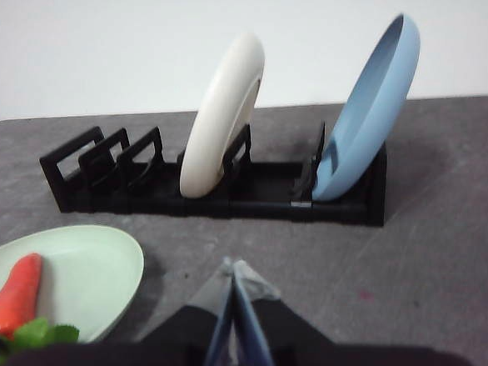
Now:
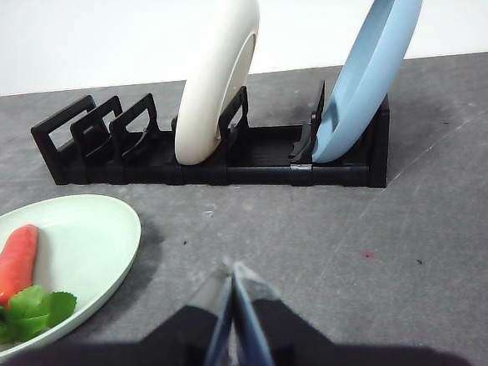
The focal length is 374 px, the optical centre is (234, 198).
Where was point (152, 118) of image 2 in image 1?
[158, 151]
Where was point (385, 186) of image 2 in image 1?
[382, 225]
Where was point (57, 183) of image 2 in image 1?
[61, 210]
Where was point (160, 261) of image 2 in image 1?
[161, 294]
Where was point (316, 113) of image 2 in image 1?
[316, 154]
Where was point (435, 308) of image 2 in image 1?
hidden
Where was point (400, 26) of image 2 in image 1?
[397, 80]
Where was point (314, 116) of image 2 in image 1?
[314, 157]
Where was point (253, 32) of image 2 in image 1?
[258, 77]
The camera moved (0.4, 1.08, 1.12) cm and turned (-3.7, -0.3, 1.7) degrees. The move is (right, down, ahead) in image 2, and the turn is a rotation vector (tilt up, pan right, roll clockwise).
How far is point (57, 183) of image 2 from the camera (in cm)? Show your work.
Match in image 1: (61, 210)
Lens distortion: small
Corrected for the turn = (61, 210) rotated by (3.7, 0.3, -1.7) degrees = (64, 191)
Shift in y = 191 - 183 = 8 px, too small to triangulate
Estimated depth ≈ 48.8 cm
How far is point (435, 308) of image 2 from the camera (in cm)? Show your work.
Match in image 1: hidden, so can't triangulate
Estimated depth ≈ 24.8 cm
